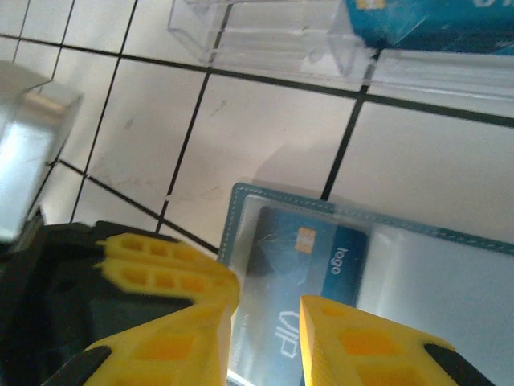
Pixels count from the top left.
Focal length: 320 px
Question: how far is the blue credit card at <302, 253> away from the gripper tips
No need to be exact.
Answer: 2 in, roughly.

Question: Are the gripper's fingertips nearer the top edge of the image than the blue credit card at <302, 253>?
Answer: No.

